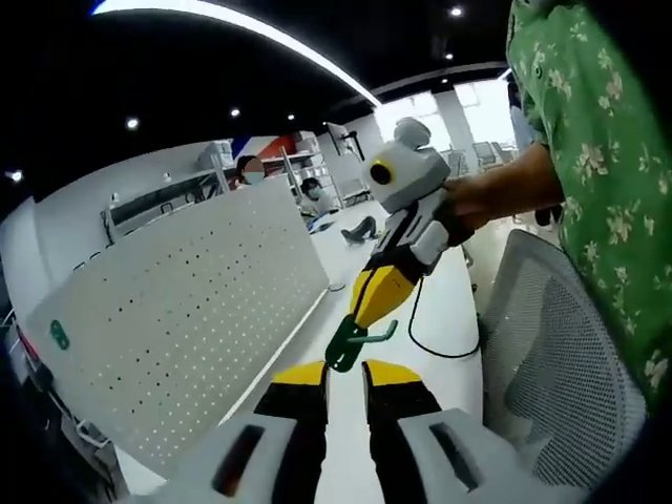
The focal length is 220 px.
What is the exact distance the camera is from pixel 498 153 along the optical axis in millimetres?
2055

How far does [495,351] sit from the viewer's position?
257 mm

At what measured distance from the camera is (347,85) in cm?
348.2

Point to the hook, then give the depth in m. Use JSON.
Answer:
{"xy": [355, 338], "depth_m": 0.149}

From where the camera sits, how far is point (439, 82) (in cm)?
363.9

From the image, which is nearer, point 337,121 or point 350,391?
point 350,391

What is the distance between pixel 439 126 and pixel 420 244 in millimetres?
5589

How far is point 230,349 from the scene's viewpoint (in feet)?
1.20

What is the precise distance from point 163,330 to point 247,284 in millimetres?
209

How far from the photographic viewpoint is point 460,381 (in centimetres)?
24.9

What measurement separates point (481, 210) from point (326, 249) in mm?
944

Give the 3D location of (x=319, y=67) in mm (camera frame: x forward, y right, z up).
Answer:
(2580, -357, 3032)

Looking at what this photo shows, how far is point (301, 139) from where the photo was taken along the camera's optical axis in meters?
4.57

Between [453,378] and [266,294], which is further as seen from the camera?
[266,294]

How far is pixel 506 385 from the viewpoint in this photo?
194 millimetres

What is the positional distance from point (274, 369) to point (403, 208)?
1.359 ft

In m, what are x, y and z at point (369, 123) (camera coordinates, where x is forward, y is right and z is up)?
(4.882, 0.688, 3.393)

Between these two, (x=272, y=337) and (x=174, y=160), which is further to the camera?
(x=174, y=160)
